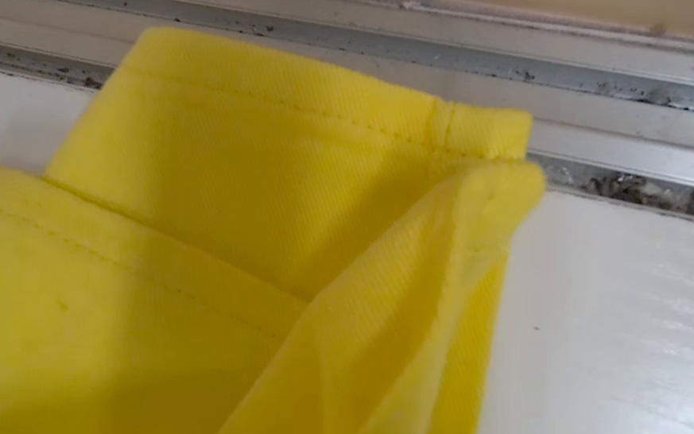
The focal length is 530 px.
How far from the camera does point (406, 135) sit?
14.7 cm

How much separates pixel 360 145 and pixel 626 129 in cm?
9.7

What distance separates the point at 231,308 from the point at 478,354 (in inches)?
2.66

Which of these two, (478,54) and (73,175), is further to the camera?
(478,54)

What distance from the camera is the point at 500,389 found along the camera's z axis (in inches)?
5.37

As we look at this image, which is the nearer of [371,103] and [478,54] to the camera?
[371,103]

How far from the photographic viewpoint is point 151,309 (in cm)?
14.8

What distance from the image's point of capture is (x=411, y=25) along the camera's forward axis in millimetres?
210

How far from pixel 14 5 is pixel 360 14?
0.159 m

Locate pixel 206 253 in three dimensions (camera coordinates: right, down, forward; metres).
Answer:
(-0.039, 0.010, 0.150)

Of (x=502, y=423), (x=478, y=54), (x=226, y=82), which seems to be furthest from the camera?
(x=478, y=54)

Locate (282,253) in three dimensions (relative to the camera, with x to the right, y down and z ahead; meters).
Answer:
(-0.018, 0.010, 0.149)

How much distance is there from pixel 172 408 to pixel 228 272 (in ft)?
0.126

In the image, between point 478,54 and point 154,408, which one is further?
point 478,54

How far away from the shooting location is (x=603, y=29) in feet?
0.636

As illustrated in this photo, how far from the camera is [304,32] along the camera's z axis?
0.219 metres

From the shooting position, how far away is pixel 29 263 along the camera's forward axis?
15.4 cm

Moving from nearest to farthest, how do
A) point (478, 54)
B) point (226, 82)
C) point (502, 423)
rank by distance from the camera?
point (502, 423) → point (226, 82) → point (478, 54)

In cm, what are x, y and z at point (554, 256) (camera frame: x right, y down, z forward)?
(5.5, 1.0, 14.0)

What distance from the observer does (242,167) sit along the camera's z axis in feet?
0.507

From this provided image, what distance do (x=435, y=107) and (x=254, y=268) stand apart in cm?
6.4

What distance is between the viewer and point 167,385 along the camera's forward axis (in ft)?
0.476

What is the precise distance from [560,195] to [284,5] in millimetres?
135
